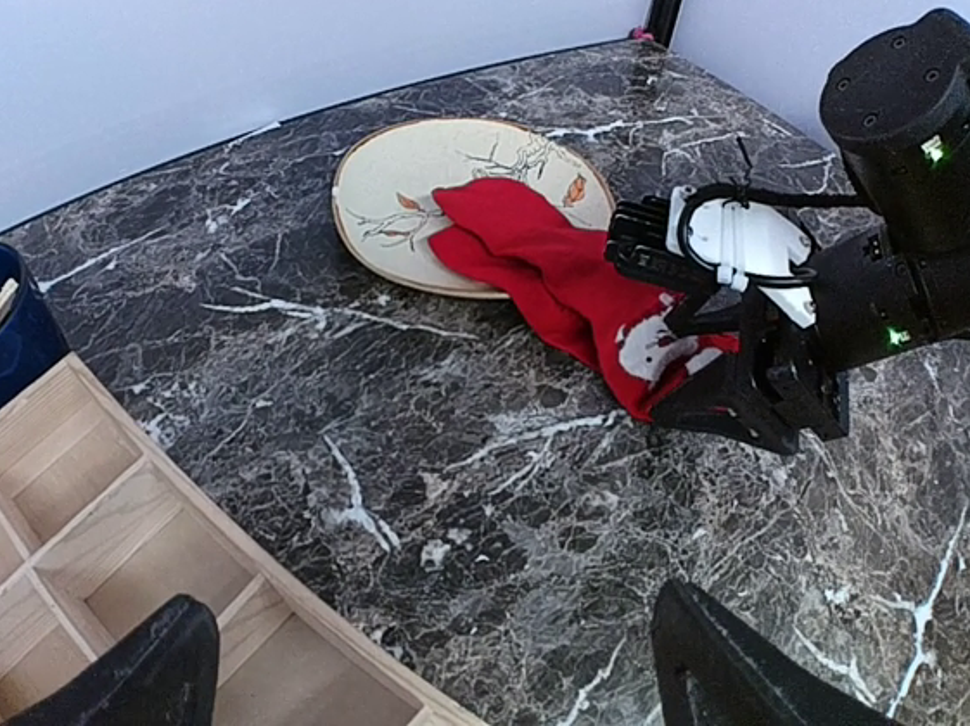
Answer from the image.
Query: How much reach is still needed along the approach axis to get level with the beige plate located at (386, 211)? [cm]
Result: 33.5
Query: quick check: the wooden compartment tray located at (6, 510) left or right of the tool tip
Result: left
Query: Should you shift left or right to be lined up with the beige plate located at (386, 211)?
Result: left
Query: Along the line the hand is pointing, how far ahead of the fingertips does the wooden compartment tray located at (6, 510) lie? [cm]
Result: 10.3
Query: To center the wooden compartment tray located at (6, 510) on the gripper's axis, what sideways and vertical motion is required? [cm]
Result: left 19.9 and down 9.1
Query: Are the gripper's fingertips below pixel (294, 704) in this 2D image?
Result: no
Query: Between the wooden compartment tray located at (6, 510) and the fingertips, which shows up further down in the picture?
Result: the fingertips
